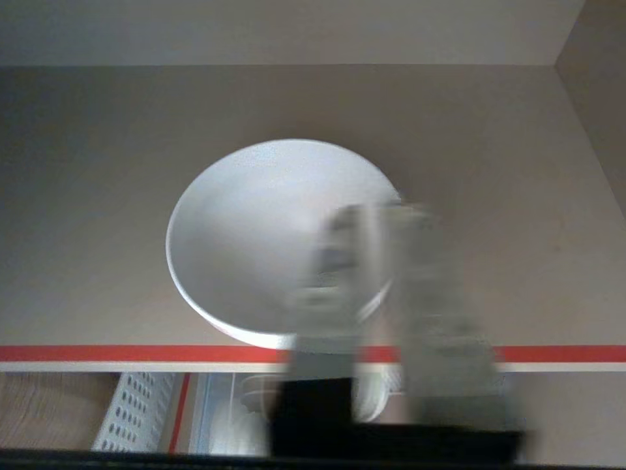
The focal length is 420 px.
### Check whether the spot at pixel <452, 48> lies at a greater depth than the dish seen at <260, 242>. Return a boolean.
true

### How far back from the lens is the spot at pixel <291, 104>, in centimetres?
roughly 35.8 centimetres

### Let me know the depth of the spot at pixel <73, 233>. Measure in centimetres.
roughly 29.4 centimetres

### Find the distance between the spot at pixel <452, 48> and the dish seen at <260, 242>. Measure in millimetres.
roughly 254 millimetres

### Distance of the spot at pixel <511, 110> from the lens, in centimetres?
roughly 34.1 centimetres

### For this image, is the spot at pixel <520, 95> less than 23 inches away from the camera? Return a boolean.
true

